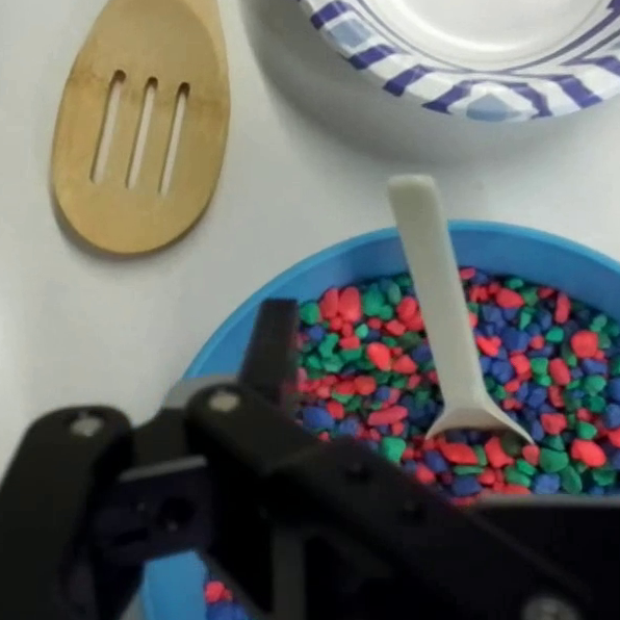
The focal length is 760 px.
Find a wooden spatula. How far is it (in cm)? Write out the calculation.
Location: (141, 115)
Opposite edges: (78, 54), (227, 74)
Span in pixels = sqrt((227 - 78)^2 + (74 - 54)^2) = 150 px
Real span: about 5.4 cm
Depth = focal length * real span / span in pixels = 760 * 5.4 / 150 = 27.4 cm
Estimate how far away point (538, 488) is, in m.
0.234
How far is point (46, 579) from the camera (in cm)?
8.1
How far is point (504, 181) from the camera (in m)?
0.275
